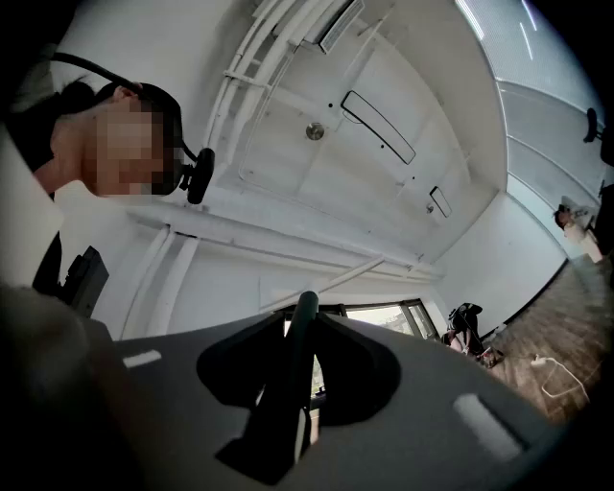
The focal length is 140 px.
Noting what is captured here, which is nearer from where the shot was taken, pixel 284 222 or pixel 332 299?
pixel 284 222

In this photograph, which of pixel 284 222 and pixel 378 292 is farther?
pixel 378 292

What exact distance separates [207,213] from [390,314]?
276.9 centimetres

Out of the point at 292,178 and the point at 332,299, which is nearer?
the point at 332,299

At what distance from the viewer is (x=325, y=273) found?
143.7 centimetres

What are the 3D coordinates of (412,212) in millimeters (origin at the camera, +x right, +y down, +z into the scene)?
(2113, -591, 2461)

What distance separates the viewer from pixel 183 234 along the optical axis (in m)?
0.816

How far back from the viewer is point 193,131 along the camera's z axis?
1009mm

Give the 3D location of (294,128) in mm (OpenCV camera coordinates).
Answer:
(-126, -1293, 1388)

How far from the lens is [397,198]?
220.2 centimetres

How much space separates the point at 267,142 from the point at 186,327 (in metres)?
1.852

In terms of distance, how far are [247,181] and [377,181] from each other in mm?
1877

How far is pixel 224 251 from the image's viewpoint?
1031mm

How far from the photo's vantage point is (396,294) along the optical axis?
6.235 ft

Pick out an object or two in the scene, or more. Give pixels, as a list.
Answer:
- window (375,317)
- handle (294,364)
- blade (305,331)

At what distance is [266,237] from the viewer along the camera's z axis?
0.974 m

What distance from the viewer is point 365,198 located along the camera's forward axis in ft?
7.141

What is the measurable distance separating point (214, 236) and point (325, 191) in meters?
1.619
